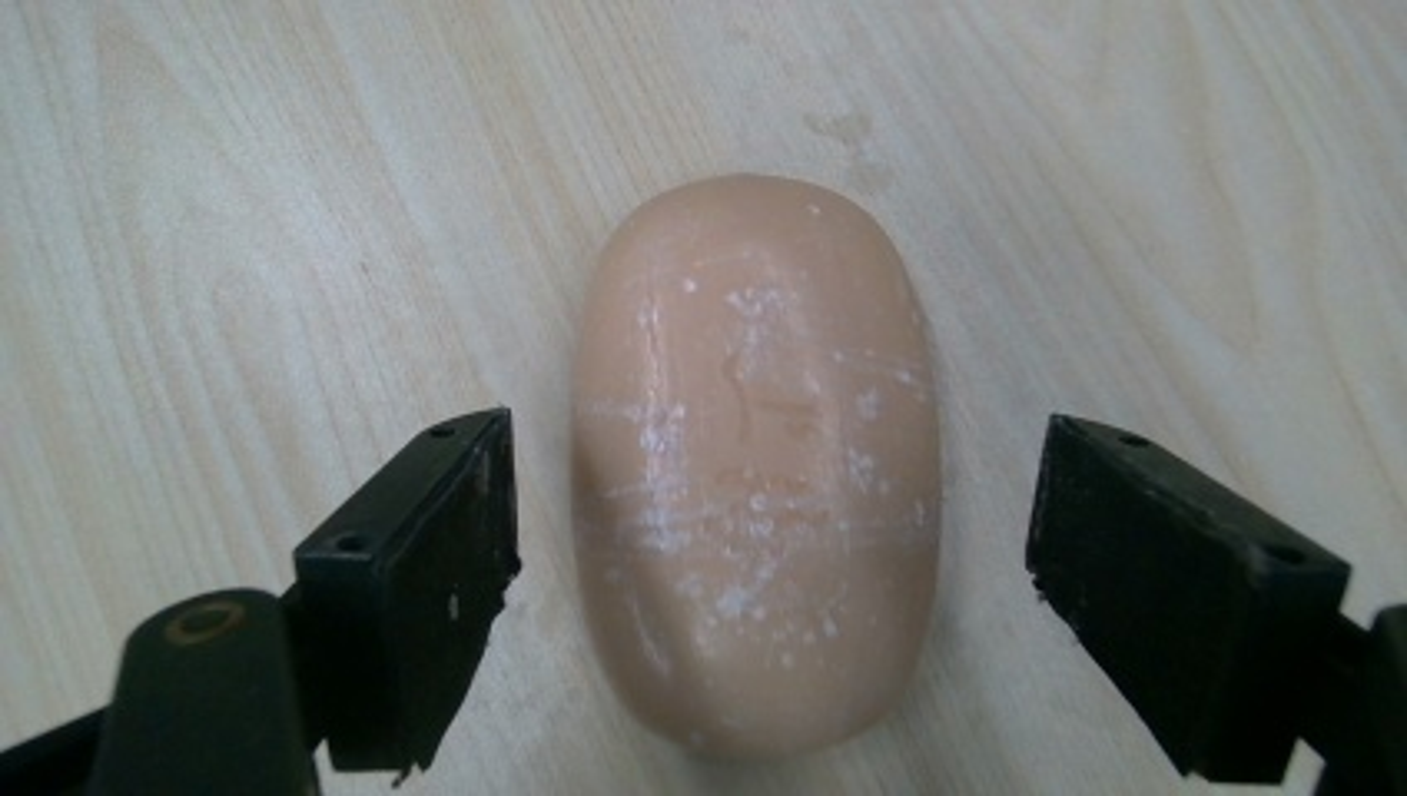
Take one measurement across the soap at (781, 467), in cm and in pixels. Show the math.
True size ~ 5.6 cm
Endpoints: (572, 467), (937, 467)
Size in pixels = 937 - 572 = 365 px
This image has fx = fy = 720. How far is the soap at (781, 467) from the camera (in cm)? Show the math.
Distance = focal length * true size / size in pixels = 720 * 5.6 / 365 = 11.0 cm
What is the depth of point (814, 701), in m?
0.104
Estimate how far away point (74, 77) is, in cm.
13.3
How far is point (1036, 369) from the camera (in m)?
0.135
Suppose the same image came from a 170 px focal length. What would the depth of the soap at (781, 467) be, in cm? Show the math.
Distance = focal length * true size / size in pixels = 170 * 5.6 / 365 = 2.6 cm
